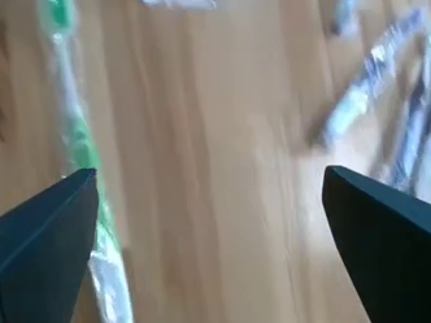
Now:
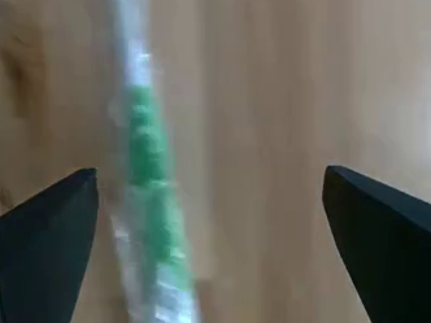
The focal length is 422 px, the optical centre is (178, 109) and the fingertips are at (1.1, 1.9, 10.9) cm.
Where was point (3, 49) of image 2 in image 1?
out of view
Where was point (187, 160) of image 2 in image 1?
[109, 163]
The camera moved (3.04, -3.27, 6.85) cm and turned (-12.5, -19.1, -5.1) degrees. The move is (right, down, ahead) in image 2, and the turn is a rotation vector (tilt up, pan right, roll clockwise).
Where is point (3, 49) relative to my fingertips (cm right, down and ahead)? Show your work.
Same point in image 1: out of view, so can't triangulate
Depth ≈ 11.0 cm
Right of the camera = (x − centre x) × depth ÷ focal length = (3 − 178) × 11.0 ÷ 422 = -4.6 cm
Down from the camera = (y − centre y) × depth ÷ focal length = (49 − 109) × 11.0 ÷ 422 = -1.6 cm
From the fingertips = (right, down, depth) − fingertips = (-4.6, -1.6, 11.0) − (1.1, 1.9, 10.9) = (-5.7, -3.5, 0.1) cm
Between the fingers? no
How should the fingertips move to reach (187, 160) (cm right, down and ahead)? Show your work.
Same point in image 1: (109, 163)
Lens distortion: small
Without the rotation = (109, 163) rotated by (12.5, 19.1, 5.1) degrees = (251, 70)
Disparity in y = 70 − 160 = -90 px
Pixels from centre = 70 − 109 = -39 px
Depth = (focal length × move down − pixels from centre × move ahead) ÷ disparity = (422 × (-3.27) − (-39) × 6.85) ÷ (-90) = (-1379.94 − (-267.15)) ÷ (-90) = -1112.79 ÷ (-90) = 12.4 cm
Right of the camera = (x − centre x) × depth ÷ focal length = (187 − 178) × 12.4 ÷ 422 = 0.3 cm
Down from the camera = (y − centre y) × depth ÷ focal length = (160 − 109) × 12.4 ÷ 422 = 1.5 cm
From the fingertips = (right, down, depth) − fingertips = (0.3, 1.5, 12.4) − (1.1, 1.9, 10.9) = (-0.8, -0.4, 1.5) cm
Between the fingers? maybe
